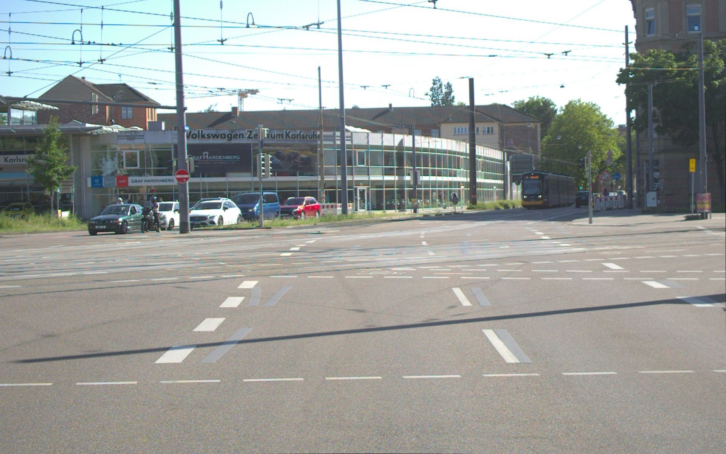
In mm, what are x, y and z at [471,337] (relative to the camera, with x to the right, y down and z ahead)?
(1244, 1279, 14537)

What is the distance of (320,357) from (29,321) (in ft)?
17.2

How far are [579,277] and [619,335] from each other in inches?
333

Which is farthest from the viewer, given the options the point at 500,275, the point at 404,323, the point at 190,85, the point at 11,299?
the point at 190,85

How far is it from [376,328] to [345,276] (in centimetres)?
794

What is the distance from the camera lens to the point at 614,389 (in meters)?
10.6

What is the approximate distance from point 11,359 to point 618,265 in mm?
15835

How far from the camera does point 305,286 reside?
70.2ft

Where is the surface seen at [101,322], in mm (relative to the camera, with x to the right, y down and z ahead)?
(-3214, 1238, 16059)

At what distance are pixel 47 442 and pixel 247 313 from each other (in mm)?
9056

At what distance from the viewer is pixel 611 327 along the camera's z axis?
15755 millimetres

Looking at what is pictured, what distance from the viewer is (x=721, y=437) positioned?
853 cm

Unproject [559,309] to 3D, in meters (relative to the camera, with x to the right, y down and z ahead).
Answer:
(2.73, 1.18, 17.77)

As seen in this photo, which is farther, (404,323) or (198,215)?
(198,215)

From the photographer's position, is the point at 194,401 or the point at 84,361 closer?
the point at 194,401

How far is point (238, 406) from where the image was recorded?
9.91 m

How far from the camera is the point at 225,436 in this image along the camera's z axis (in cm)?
857

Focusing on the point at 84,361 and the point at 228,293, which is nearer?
the point at 84,361

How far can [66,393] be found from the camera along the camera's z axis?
10487mm

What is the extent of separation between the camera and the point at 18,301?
62.0 ft

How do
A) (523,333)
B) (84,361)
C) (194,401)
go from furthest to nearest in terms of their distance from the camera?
(523,333) > (84,361) > (194,401)

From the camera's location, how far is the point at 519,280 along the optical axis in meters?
22.5

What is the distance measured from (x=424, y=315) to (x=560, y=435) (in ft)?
27.9
